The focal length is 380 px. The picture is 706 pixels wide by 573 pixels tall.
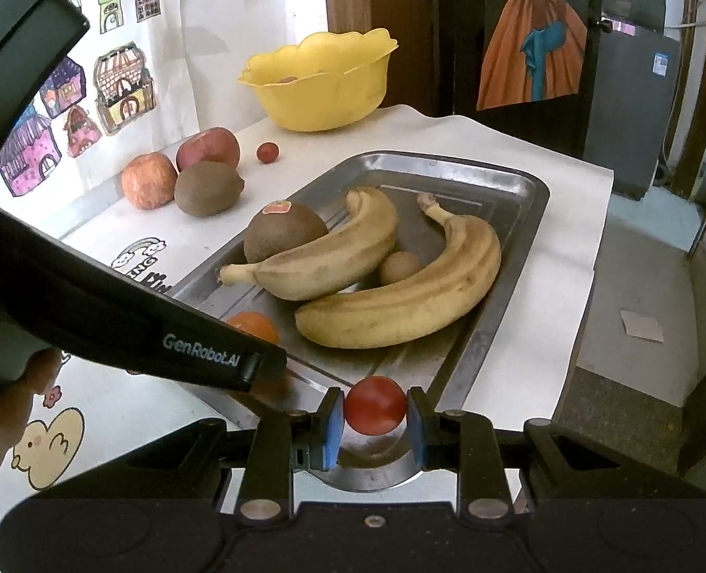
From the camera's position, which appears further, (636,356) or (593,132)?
(593,132)

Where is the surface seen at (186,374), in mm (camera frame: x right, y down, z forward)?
(-44, 23, 94)

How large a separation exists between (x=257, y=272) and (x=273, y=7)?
51.3 centimetres

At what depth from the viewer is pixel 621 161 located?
1.425 metres

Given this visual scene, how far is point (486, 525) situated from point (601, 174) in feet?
1.477

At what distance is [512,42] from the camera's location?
0.734 m

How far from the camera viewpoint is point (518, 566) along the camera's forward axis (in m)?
0.039

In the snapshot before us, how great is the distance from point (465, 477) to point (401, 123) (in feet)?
1.630

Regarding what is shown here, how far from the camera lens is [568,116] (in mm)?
1079

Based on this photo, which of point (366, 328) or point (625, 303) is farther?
point (625, 303)

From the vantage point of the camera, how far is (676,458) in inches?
24.94

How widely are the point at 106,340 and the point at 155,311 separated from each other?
0.56 inches

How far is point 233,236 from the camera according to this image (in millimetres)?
319

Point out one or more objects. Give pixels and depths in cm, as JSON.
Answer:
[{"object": "red cherry tomato", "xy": [375, 405], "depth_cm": 13.2}]

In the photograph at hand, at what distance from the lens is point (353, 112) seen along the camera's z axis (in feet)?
1.477

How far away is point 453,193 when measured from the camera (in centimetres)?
33.1

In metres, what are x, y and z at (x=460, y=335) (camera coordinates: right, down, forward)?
(0.060, 0.027, 0.209)

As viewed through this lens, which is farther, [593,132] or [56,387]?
[593,132]
